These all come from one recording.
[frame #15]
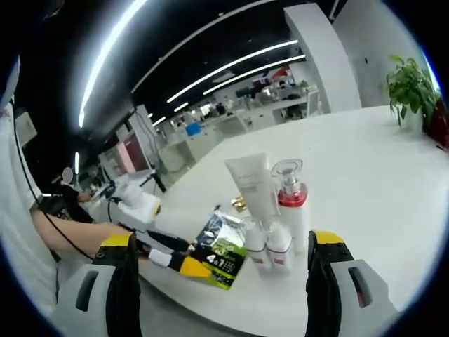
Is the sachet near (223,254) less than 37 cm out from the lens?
Yes.

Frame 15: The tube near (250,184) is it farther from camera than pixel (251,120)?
No.

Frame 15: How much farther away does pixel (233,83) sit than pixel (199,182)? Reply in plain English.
Pixel (233,83) is farther by 352.6 cm.

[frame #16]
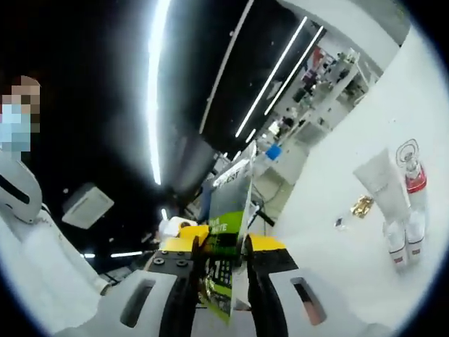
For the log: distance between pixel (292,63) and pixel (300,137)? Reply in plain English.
Just about 312.8 cm.

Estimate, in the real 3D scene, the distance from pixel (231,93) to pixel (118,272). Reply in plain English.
Somewhere around 700.4 cm.

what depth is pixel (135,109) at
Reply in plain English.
It's 204.4 cm away.

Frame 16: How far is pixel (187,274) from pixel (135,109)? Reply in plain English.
It's about 262.5 cm.

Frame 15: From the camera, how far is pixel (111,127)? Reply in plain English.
About 61.3 cm from the camera.

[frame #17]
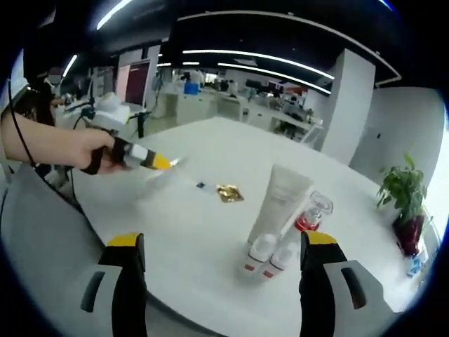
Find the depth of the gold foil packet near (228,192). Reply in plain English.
Estimated at 41.1 cm.

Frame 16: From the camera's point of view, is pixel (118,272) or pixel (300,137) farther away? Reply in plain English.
pixel (118,272)

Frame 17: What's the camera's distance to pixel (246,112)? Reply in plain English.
Around 238.1 cm.

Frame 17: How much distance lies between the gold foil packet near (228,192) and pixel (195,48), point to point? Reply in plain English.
Approximately 515.1 cm.

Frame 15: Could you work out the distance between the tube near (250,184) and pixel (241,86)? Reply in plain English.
Around 481.9 cm.

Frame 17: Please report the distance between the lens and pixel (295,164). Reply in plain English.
67.2 cm or so.

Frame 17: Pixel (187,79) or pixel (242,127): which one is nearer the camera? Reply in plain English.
That's pixel (242,127).

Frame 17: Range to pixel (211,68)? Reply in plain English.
It's 407.0 cm away.

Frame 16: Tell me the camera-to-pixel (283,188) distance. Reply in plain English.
Approximately 347.8 cm.

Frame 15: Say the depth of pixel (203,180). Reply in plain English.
69.2 cm, roughly.

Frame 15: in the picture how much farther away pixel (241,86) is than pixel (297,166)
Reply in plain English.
Pixel (241,86) sits 403.3 cm further back.

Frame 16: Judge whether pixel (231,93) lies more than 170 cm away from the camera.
Yes.

